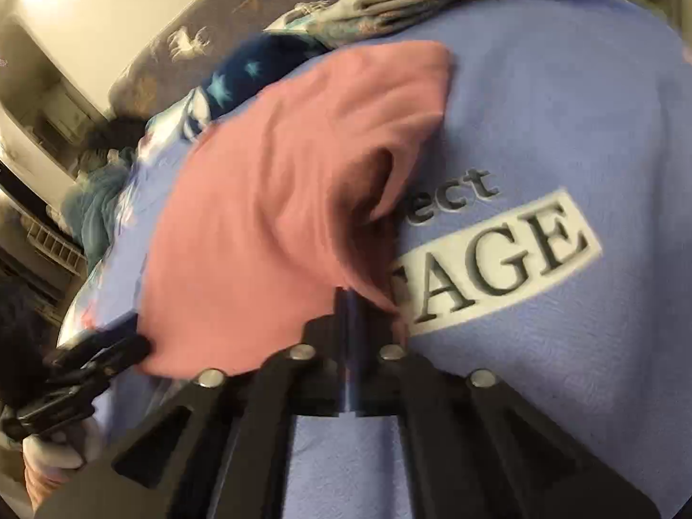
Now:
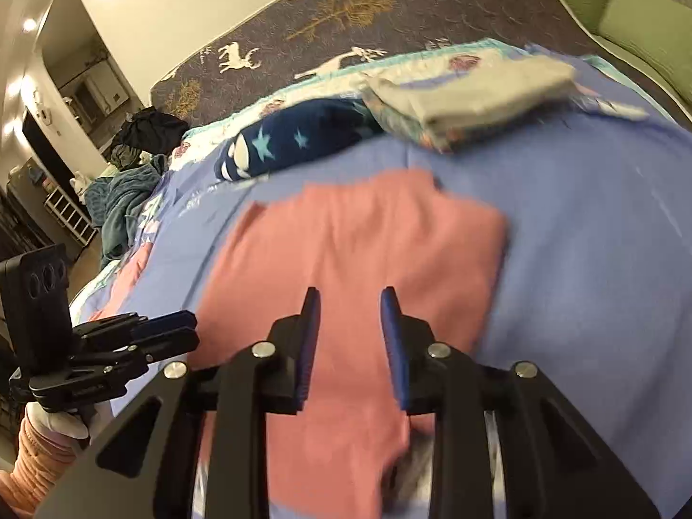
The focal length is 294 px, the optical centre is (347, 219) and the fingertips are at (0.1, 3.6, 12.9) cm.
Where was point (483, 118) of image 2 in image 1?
out of view
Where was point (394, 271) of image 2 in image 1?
[339, 104]
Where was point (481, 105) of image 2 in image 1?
out of view
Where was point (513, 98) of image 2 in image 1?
out of view
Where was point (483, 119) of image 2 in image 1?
out of view
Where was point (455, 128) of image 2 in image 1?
[388, 7]
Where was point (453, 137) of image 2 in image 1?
[387, 14]
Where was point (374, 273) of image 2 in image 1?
[319, 118]
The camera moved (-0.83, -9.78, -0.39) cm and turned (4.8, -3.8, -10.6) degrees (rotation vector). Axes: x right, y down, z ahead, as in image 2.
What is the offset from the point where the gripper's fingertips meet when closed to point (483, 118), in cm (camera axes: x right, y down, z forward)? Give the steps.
Match in image 1: out of view, so can't triangulate
Estimated depth: about 25.6 cm
Right of the camera: about 13.4 cm
Down from the camera: about -10.0 cm
From the fingertips = (right, down, depth) - fingertips = (13.4, -10.0, 25.6) - (0.1, 3.6, 12.9) = (13.3, -13.6, 12.7) cm
Between the fingers? no
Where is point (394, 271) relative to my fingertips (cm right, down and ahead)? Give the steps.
Match in image 1: (339, 104)
Lens distortion: small
Without the rotation = (339, 104) rotated by (-4.8, 3.8, 10.6) degrees = (377, 133)
Parallax in y = 133 - 271 = -138 px
Pixels from centre = 133 - 219 = -86 px
Depth = (focal length * move down - pixels from centre * move ahead) / parallax = (294 * (-9.78) - (-86) * (-0.39)) / (-138) = (-2875.32 - 33.54) / (-138) = -2908.86 / (-138) = 21.1 cm
Right of the camera = (x - centre x) * depth / focal length = (394 - 347) * 21.1 / 294 = 3.4 cm
Down from the camera = (y - centre y) * depth / focal length = (271 - 219) * 21.1 / 294 = 3.7 cm
From the fingertips = (right, down, depth) - fingertips = (3.4, 3.7, 21.1) - (0.1, 3.6, 12.9) = (3.3, 0.1, 8.2) cm
Between the fingers? no
